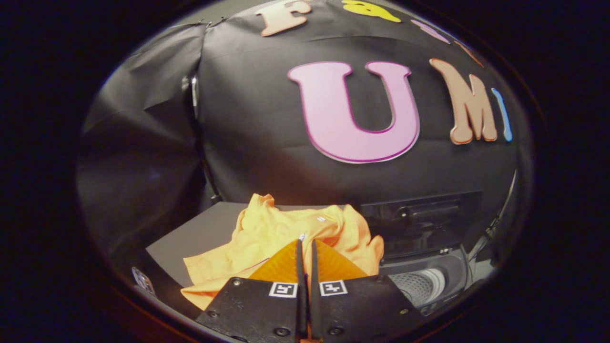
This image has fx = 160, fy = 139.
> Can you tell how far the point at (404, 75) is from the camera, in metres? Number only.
0.309
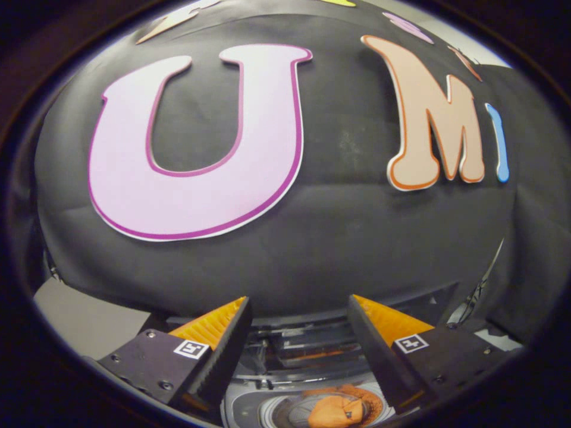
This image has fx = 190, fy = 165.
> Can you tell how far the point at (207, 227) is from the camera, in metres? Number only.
0.188
